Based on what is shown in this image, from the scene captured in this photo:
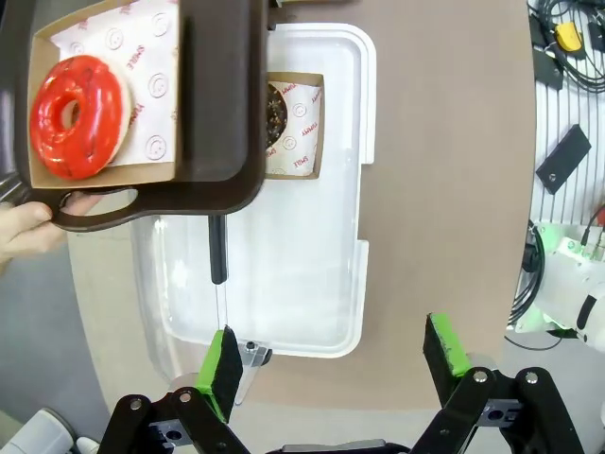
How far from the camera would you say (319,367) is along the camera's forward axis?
0.517 m

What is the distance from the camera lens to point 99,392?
1757 mm

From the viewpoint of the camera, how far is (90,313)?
1.608 meters

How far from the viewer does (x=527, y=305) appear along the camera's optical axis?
0.566 metres

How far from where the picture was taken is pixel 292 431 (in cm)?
132.8

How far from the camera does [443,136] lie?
0.420m

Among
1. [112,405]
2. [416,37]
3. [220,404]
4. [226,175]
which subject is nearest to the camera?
[220,404]

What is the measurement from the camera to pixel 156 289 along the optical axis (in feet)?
1.537

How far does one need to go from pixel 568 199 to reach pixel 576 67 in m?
0.279

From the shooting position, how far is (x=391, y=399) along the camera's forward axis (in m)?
0.523

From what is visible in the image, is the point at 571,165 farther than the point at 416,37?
Yes

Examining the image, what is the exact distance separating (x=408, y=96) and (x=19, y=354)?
9.362ft

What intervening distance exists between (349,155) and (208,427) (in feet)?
1.268

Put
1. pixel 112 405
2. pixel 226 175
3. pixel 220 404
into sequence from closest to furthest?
pixel 220 404, pixel 226 175, pixel 112 405

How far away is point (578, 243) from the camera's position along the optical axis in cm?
53.4

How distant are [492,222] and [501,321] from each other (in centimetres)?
16.5

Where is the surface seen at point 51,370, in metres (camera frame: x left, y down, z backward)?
(1.727, 0.958, -1.781)

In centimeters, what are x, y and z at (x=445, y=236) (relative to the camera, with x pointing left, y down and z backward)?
(-20.1, 0.7, -45.0)

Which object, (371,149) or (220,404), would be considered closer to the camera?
(220,404)

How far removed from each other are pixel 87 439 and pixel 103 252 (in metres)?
1.689

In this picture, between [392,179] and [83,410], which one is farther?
[83,410]

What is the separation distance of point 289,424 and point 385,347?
3.494 ft

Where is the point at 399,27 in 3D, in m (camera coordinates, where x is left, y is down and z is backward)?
(-0.131, -0.273, -0.391)
